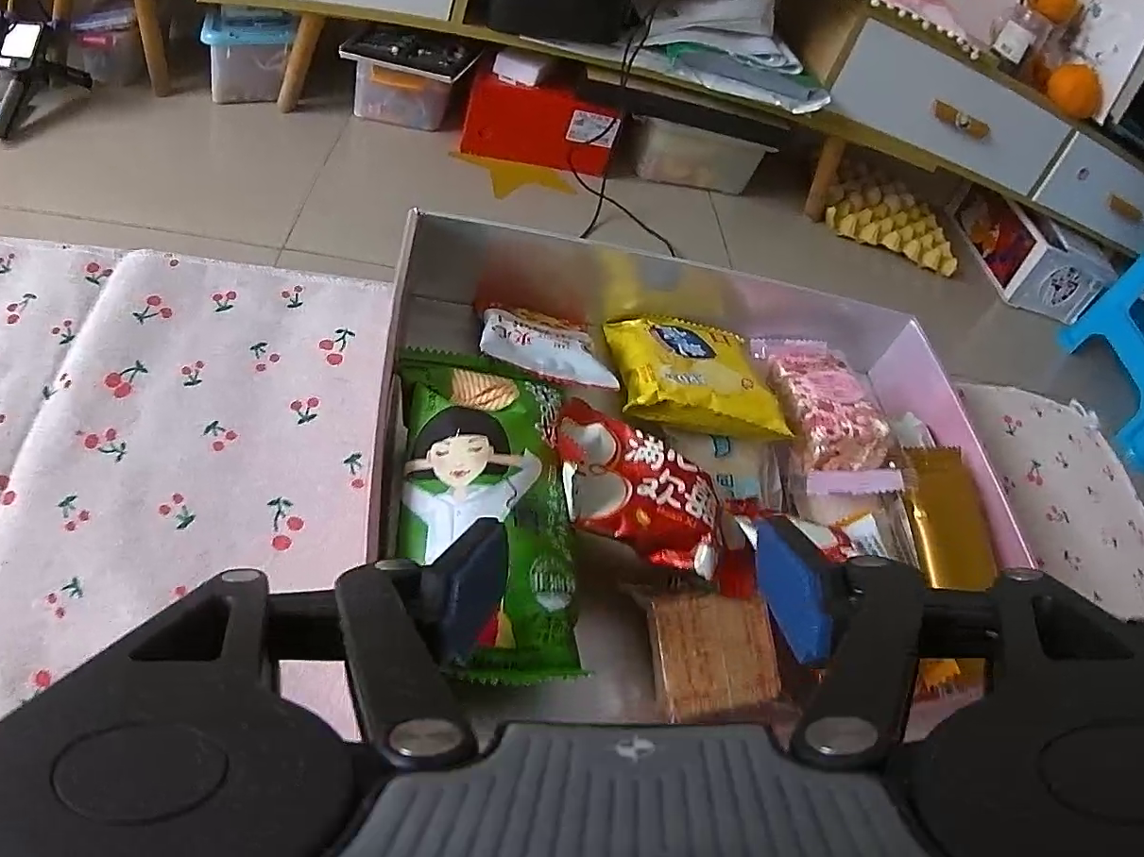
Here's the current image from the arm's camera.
What's the camera depth reading for the green pack? Measure in m. Digits only. If something is missing from the image, reply 'NOT_FOUND'. 0.184
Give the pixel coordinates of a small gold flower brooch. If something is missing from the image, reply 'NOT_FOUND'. NOT_FOUND
Give a pixel on a brown wafer, and its distance along the optical axis in m. If something is missing from the image, reply 'NOT_FOUND'. column 712, row 656, 0.187 m
